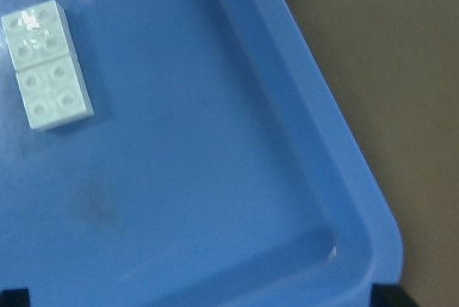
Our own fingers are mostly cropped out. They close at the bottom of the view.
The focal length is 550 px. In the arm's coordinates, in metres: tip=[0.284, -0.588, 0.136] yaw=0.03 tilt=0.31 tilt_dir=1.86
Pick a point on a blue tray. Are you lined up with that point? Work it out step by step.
Blue tray: at (194, 231)
Going straight down, the gripper lands at: (202, 254)
Gap right in the image ≈ -0.003 m
Gap up in the image ≈ 0.012 m
Image right, in the arm's axes = (cos(yaw), sin(yaw)) = (cos(0.03), sin(0.03)) = (1.000, 0.030)
Image up, in the arm's axes = (-sin(yaw), cos(yaw)) = (-0.030, 1.000)
Move = gap right × image right + gap up × image up = -0.003 × (1.000, 0.030) + 0.012 × (-0.030, 1.000) = (-0.003, 0.012) m
New position = tip + move = (0.284, -0.588) + (-0.003, 0.012) = (0.281, -0.576) m
Distance to move = √((-0.003)² + 0.012²) = 0.012 m
Lined up (within 0.02 m)? 0.012 < 0.02, so yes
